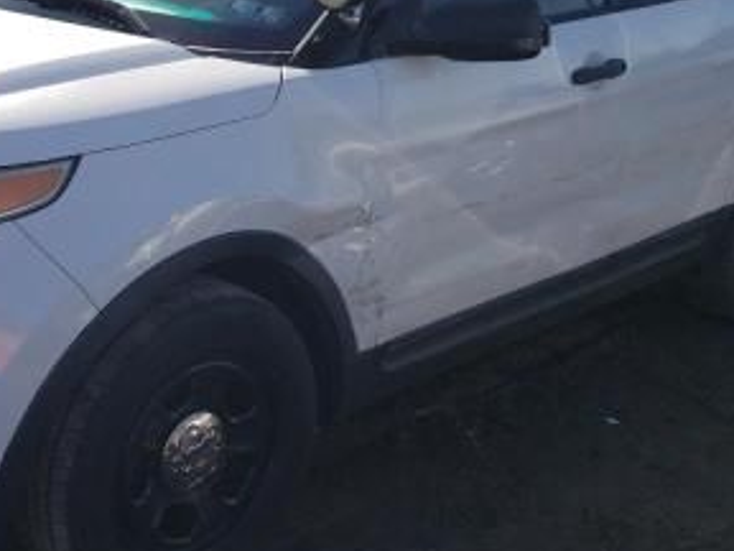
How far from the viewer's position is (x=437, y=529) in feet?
11.9

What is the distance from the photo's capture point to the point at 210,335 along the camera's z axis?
2.85m

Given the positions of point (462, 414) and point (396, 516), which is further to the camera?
point (462, 414)

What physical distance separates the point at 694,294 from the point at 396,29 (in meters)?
2.59

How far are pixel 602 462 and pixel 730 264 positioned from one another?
4.60 ft

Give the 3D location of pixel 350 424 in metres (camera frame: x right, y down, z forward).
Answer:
(-0.06, 0.47, 4.17)

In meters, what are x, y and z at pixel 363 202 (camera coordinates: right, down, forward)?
(-0.01, -0.18, 3.20)

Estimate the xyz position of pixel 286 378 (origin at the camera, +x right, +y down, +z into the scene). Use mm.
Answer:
(-193, 245, 3108)

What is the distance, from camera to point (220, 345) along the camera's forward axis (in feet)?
9.50

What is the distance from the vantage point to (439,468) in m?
3.99

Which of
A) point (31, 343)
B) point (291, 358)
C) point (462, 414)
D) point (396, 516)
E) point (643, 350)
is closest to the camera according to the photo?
point (31, 343)

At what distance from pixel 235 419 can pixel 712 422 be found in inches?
83.6

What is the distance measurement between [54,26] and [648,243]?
7.52 ft

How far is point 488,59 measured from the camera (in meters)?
3.26

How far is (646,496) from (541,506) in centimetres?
36

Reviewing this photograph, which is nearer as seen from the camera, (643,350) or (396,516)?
(396,516)

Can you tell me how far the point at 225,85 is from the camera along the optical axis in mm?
2882

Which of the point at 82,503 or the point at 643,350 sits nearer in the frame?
the point at 82,503

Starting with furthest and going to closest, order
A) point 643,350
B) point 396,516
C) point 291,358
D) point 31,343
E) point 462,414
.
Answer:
1. point 643,350
2. point 462,414
3. point 396,516
4. point 291,358
5. point 31,343

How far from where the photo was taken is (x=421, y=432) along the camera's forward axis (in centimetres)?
421

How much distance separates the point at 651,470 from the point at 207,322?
1877 mm

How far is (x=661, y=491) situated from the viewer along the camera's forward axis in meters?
4.05

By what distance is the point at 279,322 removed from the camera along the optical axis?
3.04m
